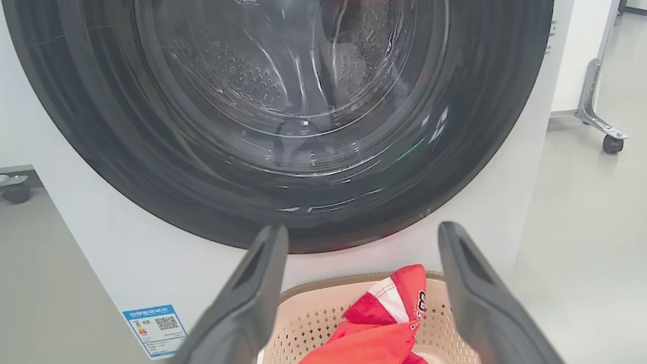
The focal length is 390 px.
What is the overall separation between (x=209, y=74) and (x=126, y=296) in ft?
1.01

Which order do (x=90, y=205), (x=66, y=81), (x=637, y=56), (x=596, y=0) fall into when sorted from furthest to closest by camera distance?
(x=637, y=56)
(x=596, y=0)
(x=90, y=205)
(x=66, y=81)

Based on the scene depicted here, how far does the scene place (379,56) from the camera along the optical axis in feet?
1.33

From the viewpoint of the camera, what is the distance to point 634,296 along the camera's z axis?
605 mm

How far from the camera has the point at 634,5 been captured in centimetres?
270.0

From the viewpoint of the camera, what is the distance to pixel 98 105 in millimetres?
336

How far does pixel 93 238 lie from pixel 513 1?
0.50 m

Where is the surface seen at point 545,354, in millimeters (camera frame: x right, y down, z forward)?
(38, 30, 64)

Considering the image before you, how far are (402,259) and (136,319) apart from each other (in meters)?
0.36

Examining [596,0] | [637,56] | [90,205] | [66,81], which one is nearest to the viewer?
[66,81]

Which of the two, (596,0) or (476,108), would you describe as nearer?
(476,108)

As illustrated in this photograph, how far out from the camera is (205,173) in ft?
1.35

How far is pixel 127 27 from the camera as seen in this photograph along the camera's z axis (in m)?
0.35

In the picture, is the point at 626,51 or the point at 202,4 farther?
the point at 626,51

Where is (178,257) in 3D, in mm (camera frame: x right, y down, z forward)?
(-174, 92, 486)

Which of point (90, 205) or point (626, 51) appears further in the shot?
point (626, 51)

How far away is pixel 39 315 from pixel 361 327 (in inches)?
22.78

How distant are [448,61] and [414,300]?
0.28 meters

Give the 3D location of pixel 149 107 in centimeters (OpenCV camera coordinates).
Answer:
(-16.5, -7.1, 37.9)

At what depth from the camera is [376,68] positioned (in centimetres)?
41.3

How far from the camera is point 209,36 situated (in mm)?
392

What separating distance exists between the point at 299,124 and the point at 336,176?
7.6 centimetres

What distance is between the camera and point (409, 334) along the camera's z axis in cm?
42.5
